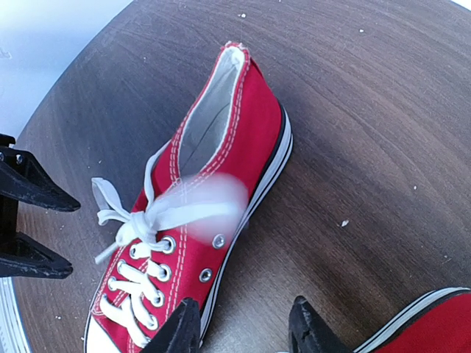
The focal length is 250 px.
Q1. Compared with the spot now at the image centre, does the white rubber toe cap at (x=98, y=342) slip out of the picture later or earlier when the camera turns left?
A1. later

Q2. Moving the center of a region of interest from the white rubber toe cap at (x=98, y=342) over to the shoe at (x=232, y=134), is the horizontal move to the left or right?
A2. right

